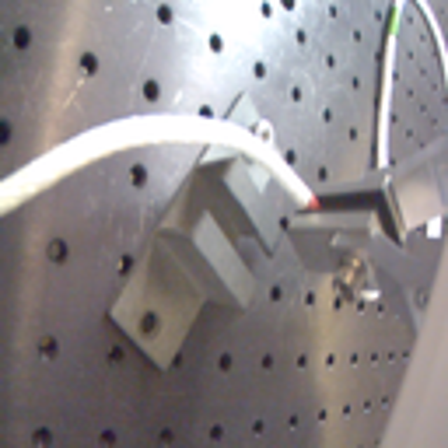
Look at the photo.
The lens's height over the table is 0.120 metres.
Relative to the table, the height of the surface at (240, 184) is 0.028 metres.
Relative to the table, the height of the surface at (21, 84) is 0.000 metres.
